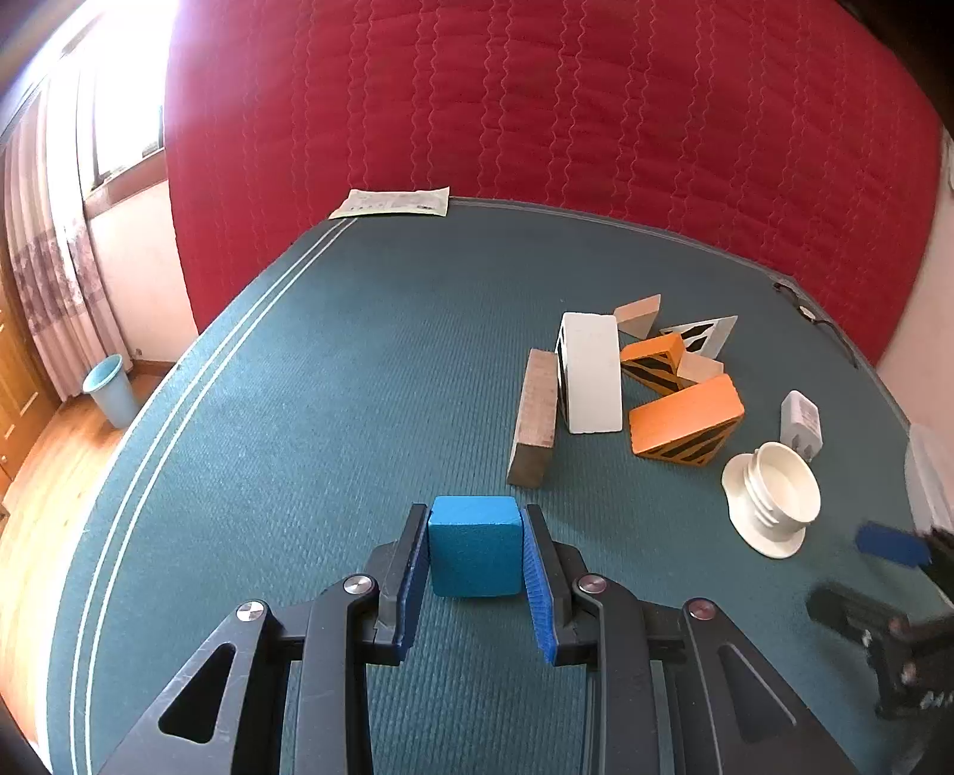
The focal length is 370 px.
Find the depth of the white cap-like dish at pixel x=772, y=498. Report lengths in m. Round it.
I'd estimate 0.13 metres.
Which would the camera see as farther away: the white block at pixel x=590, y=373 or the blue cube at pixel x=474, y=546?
The white block is farther.
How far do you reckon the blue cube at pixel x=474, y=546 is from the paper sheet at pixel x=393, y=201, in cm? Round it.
I get 45 centimetres.
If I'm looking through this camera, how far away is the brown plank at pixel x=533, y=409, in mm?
Looks like 146 millimetres.
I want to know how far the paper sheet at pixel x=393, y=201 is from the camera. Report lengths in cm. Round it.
Roughly 40 centimetres from the viewpoint.
